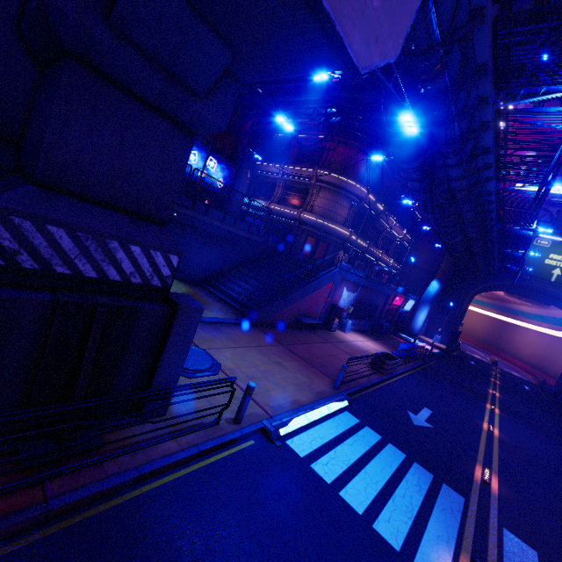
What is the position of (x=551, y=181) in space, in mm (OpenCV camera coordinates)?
(11079, -4076, 11492)

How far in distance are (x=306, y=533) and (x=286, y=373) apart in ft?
19.6

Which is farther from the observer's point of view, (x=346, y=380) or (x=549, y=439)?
(x=549, y=439)

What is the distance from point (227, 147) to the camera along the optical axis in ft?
84.1

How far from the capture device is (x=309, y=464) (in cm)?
693

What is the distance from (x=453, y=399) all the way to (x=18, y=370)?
2016 centimetres

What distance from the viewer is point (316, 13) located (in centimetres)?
327

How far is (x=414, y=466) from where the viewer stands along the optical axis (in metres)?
8.52

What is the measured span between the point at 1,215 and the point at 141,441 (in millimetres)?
4492

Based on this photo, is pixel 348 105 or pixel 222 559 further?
pixel 348 105

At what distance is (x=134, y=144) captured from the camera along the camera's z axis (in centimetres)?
487

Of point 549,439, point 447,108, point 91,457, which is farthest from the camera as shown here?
point 549,439

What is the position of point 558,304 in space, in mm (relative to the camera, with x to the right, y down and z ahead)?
(36564, 3061, 36969)

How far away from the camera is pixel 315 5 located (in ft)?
10.4

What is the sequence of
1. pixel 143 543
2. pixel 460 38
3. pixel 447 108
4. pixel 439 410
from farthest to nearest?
pixel 439 410 → pixel 447 108 → pixel 460 38 → pixel 143 543

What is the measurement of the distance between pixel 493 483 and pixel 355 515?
670 cm

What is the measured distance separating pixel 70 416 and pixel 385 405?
11665 millimetres

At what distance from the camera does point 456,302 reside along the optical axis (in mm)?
41781

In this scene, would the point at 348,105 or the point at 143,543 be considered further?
the point at 348,105

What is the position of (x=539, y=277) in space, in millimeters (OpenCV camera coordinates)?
(33189, -394, 36062)

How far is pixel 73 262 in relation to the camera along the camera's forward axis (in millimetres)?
4621

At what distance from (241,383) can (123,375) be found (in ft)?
13.9

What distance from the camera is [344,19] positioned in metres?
3.41
